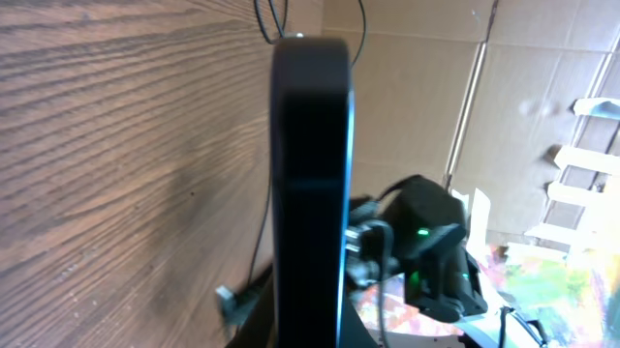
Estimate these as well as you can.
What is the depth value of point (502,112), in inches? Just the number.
35.1
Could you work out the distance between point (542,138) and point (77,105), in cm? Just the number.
107.7
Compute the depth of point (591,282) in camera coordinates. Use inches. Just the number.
40.4
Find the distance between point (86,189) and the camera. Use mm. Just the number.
180
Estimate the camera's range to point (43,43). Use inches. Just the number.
5.7
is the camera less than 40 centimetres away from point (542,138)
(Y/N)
N
